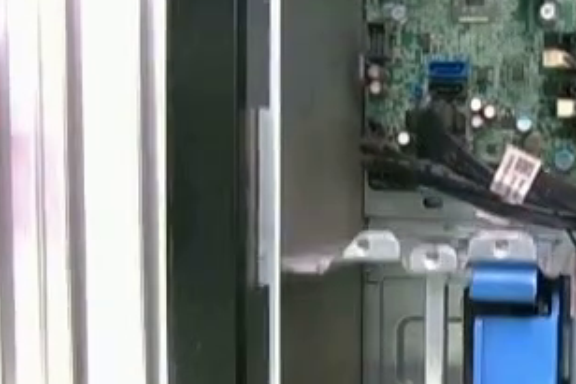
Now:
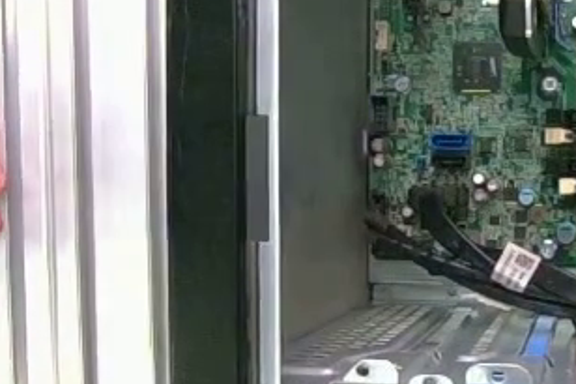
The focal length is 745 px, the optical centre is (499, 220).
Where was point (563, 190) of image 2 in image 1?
[561, 112]
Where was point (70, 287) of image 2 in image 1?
[59, 228]
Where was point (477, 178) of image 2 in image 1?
[474, 104]
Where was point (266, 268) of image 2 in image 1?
[266, 134]
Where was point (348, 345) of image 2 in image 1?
[347, 243]
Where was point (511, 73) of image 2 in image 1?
[509, 1]
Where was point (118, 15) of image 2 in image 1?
out of view
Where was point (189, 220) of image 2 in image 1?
[188, 83]
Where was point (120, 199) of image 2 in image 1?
[112, 137]
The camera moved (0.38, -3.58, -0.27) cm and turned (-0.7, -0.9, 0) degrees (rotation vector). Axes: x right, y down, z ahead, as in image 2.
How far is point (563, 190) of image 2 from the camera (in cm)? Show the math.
In image 1: (561, 112)
Lens distortion: small
Without the rotation = (561, 112) rotated by (0.7, 0.9, 0) degrees = (573, 103)
Disparity in y = 103 - 190 = -87 px
Pixels from centre = 103 - 220 = -117 px
Depth = (focal length * move down - pixels from centre * move ahead) / disparity = (745 * (-3.58) - (-117) * (-0.27)) / (-87) = (-2667.1 - 31.59) / (-87) = -2698.69 / (-87) = 31.0 cm
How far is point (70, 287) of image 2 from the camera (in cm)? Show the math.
In image 1: (59, 228)
Lens distortion: too large to triangulate
Estimated depth ≈ 38.5 cm
